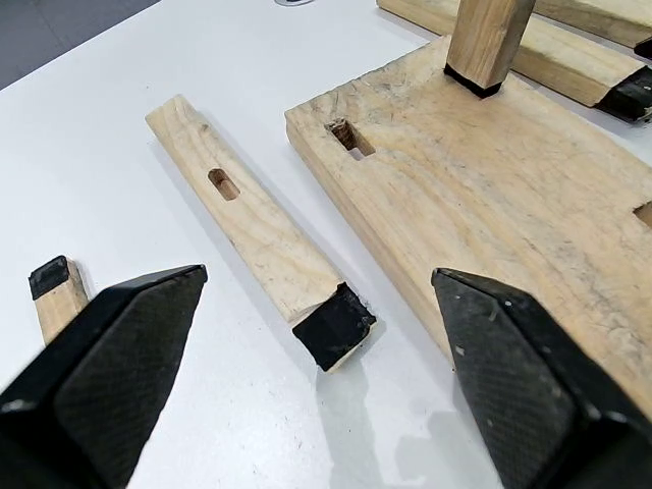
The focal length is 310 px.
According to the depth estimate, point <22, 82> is 34 centimetres from the camera.
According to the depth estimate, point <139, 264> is 21 centimetres from the camera.
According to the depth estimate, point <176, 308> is 8 centimetres from the camera.
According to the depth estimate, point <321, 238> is 20 centimetres from the camera.
